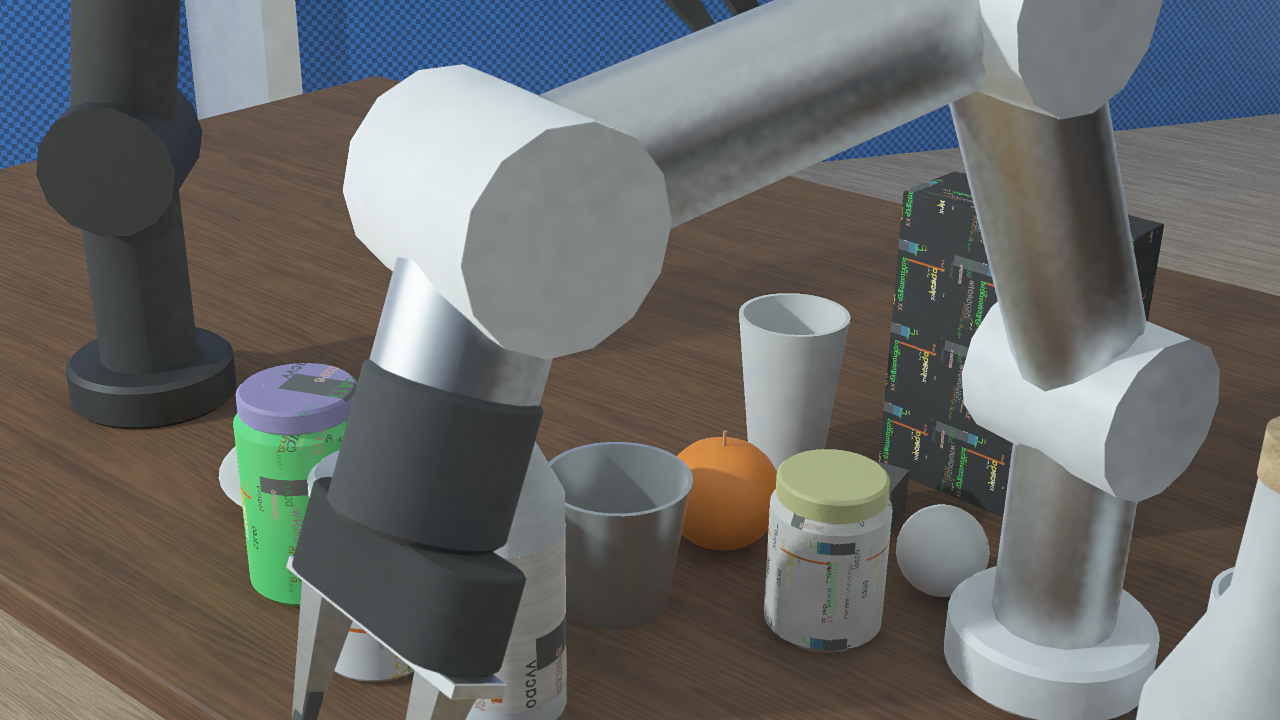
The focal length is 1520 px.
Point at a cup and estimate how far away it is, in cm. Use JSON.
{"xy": [791, 370], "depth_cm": 104.6}
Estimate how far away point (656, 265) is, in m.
0.576
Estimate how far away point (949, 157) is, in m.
4.291
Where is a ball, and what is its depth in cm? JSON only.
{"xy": [941, 549], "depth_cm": 91.4}
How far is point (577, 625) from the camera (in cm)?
91.2
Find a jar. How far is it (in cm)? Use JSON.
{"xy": [827, 550], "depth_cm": 85.5}
